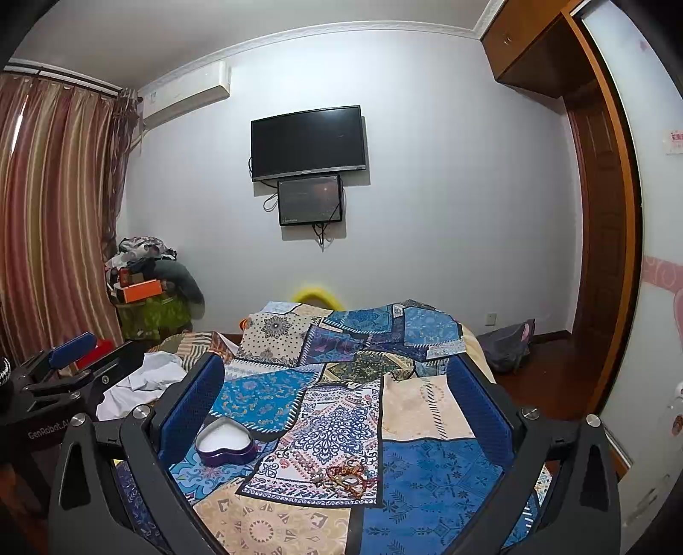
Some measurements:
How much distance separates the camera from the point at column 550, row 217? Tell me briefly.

Maybe 1.42 metres.

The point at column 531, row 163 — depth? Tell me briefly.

About 1.36 metres from the camera.

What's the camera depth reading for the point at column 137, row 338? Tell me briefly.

Around 1.48 metres.

